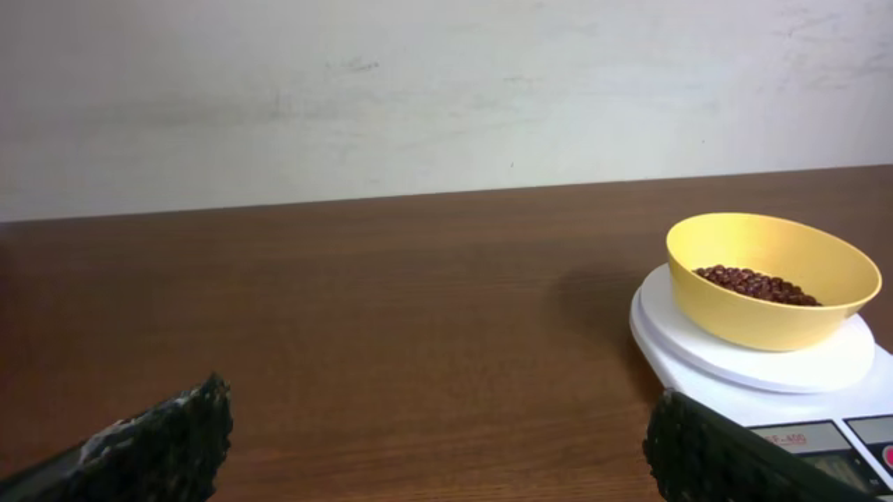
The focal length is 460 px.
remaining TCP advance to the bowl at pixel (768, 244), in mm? about 240 millimeters
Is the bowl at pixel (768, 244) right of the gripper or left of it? right
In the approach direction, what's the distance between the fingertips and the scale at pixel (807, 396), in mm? about 135 millimeters
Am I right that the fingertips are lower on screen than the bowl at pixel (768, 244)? yes
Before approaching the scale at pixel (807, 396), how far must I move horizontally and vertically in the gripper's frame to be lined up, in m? 0.219 meters right, 0.126 meters down
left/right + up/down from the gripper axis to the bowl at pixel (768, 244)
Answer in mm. 245 millimeters right, 73 millimeters down
